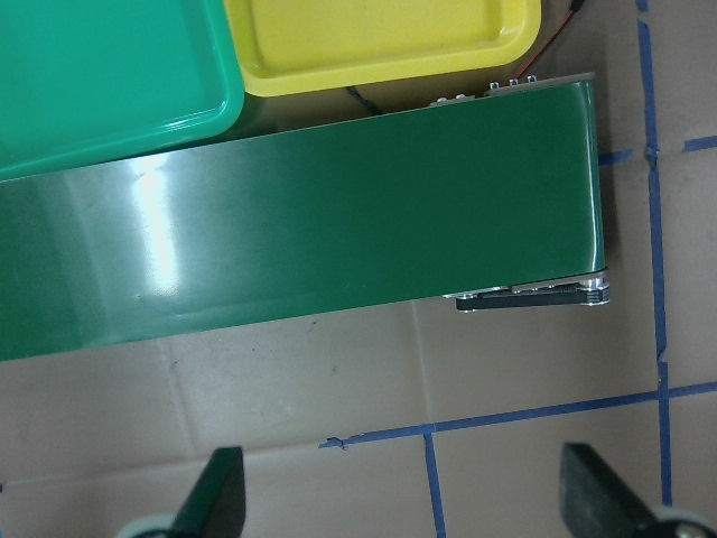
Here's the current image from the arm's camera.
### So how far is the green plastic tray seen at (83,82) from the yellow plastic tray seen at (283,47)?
18 cm

